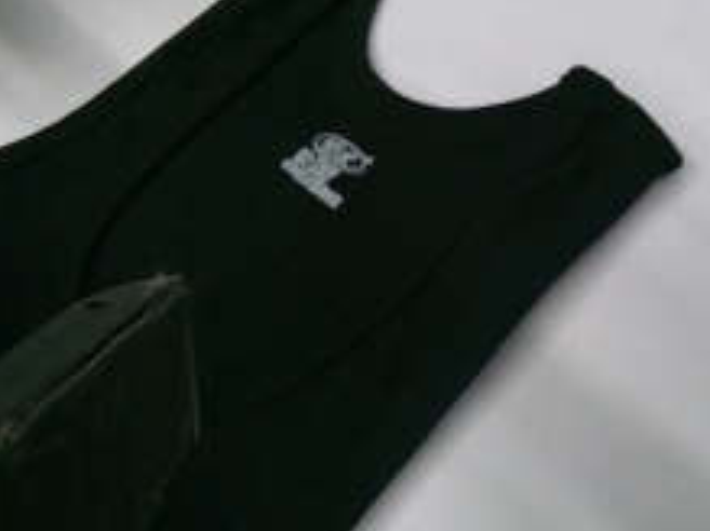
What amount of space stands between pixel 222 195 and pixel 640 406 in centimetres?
15.8

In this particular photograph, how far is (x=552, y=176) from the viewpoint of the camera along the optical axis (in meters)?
0.22

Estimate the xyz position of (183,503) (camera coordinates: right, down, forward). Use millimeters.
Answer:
(-46, 66, 206)

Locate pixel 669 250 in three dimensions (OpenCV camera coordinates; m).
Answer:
(0.094, -0.004, 0.200)

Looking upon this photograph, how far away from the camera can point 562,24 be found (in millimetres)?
256

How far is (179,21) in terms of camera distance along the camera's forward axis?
31.9cm

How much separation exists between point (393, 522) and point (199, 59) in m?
0.20

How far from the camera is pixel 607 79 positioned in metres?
0.23

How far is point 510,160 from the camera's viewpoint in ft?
0.75

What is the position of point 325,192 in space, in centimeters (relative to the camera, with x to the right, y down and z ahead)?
(-0.9, -2.5, 24.5)

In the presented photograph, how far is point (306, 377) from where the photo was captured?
214mm

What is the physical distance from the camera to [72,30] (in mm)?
337

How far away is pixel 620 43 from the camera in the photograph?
243mm

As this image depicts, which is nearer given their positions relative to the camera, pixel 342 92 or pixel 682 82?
pixel 682 82

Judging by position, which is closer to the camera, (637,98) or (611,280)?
(611,280)

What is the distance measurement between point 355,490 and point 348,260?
7.2 cm

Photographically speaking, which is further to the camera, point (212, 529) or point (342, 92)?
point (342, 92)

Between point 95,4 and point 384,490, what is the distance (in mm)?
267

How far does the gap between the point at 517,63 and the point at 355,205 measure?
0.268 feet

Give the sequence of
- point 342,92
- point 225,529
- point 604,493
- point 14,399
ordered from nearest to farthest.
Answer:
1. point 14,399
2. point 604,493
3. point 225,529
4. point 342,92

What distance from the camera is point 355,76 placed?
0.27 m

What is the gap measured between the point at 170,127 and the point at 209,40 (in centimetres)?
4.5

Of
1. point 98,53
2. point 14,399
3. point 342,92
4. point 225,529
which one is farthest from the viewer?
point 98,53
